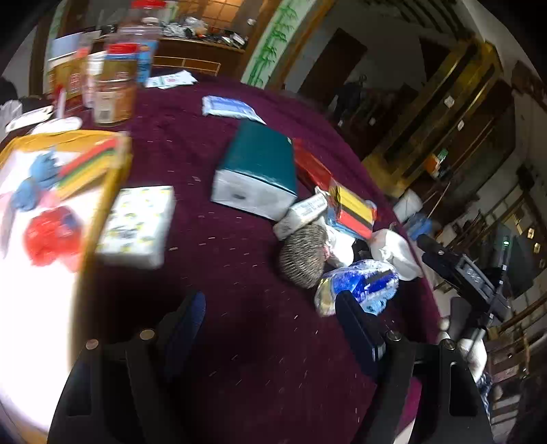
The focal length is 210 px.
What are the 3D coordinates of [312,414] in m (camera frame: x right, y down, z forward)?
(0.039, 0.165, 0.139)

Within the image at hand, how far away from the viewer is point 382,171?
1.977 metres

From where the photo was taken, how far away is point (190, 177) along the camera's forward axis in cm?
24.4

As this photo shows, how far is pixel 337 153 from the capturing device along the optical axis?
0.507 meters

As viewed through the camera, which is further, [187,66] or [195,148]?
[187,66]

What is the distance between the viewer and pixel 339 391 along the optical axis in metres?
0.162

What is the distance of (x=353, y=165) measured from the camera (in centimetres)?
50.5

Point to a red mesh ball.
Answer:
[51, 235]

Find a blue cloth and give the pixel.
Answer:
[34, 180]

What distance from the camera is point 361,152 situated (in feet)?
8.102

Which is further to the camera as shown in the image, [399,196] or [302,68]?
[302,68]

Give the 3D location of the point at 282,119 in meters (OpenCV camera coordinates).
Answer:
(0.032, -0.310, 0.496)

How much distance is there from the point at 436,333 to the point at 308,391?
314mm

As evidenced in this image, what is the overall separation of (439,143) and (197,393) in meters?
2.500

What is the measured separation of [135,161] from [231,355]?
25.0cm

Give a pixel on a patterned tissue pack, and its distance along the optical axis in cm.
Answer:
(136,222), 14.8 cm

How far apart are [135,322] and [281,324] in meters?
0.130

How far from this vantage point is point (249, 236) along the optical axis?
0.231m

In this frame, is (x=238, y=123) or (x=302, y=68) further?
(x=302, y=68)

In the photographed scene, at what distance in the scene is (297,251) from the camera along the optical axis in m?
0.193

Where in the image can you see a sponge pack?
(89,164)

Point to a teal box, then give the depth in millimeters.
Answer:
(256, 170), 215 millimeters

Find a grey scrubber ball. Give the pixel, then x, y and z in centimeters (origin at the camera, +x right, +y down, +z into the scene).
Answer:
(303, 256), at (3.0, 1.9, 19.1)
